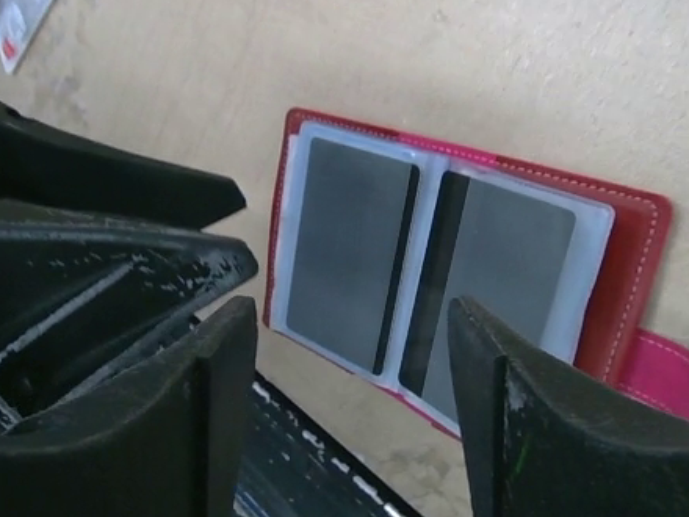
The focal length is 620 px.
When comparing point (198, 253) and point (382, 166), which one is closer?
point (198, 253)

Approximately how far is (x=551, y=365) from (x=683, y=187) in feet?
0.35

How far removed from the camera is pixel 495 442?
9.8cm

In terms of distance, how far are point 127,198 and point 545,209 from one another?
141 millimetres

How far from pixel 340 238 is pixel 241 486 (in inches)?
6.22

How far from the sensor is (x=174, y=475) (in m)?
0.08

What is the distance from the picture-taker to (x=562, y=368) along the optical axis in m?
0.10

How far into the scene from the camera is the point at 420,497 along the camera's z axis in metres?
0.25

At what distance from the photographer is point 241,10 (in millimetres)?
286

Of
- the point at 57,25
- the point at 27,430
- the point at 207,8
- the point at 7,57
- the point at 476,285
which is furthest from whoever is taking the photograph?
the point at 7,57

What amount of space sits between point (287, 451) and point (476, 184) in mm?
167

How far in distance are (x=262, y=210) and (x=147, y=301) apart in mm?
118

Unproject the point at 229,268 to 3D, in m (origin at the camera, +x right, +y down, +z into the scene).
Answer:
(-0.035, 0.003, 0.187)

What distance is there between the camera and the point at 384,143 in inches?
9.02

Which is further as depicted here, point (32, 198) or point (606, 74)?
point (32, 198)

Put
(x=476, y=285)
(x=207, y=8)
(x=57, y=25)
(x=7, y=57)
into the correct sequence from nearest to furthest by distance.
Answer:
(x=476, y=285) < (x=207, y=8) < (x=57, y=25) < (x=7, y=57)

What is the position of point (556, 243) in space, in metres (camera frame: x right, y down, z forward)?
(0.064, -0.005, 0.185)

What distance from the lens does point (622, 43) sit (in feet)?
0.59

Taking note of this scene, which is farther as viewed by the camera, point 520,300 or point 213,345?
point 520,300

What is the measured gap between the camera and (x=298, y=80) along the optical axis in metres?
0.27

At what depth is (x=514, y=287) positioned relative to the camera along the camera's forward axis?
7.77 inches

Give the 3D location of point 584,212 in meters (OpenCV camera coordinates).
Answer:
(0.070, -0.014, 0.178)

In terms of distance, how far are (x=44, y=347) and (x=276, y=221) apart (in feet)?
0.41
